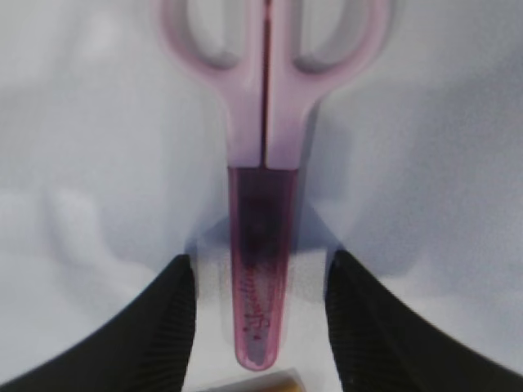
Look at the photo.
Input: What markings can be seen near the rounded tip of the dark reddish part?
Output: Small pale specks
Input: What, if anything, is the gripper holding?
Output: Nothing; its fingers are open
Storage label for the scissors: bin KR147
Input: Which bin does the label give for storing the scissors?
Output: The scissors should go in bin KR147.
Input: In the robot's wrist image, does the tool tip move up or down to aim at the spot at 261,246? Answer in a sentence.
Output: It's up.
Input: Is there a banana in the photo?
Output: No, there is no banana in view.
